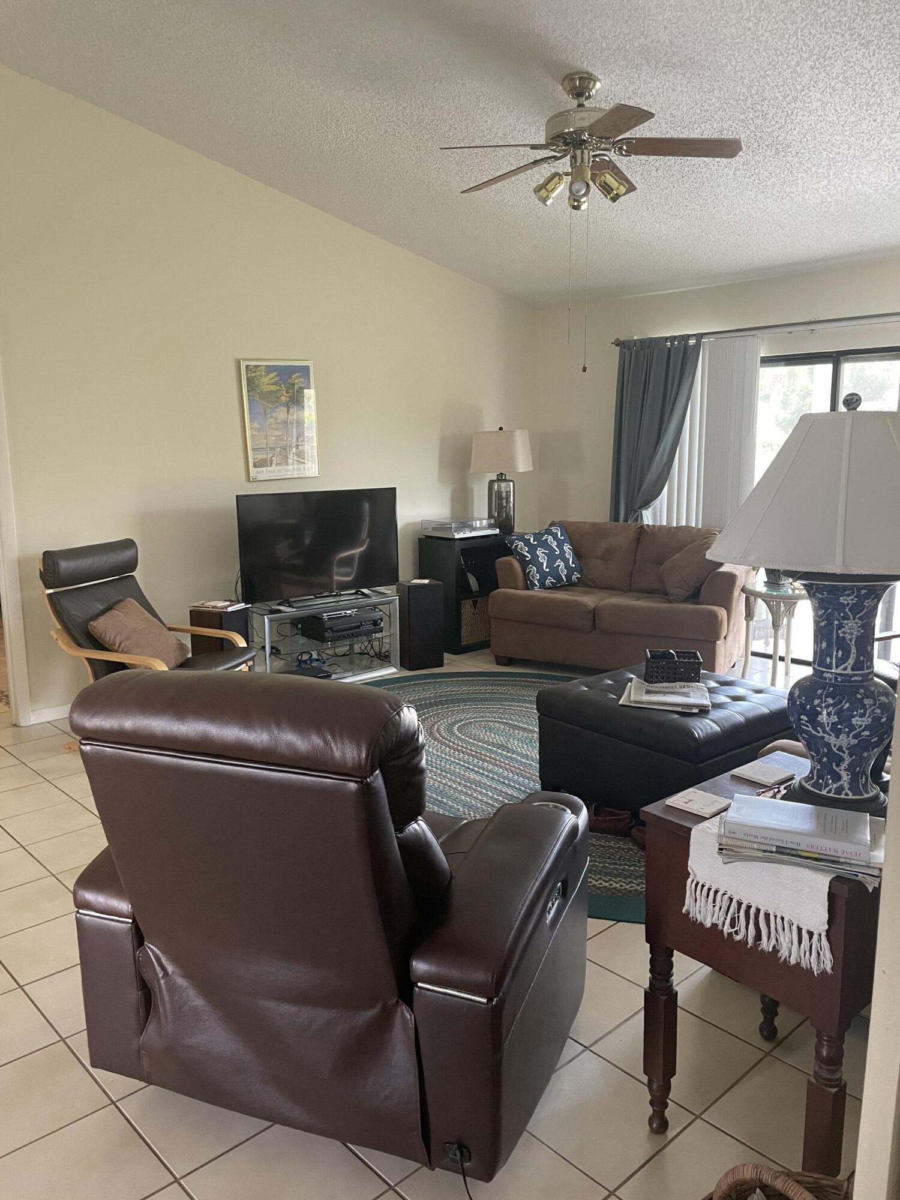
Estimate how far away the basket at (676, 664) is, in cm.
386.3
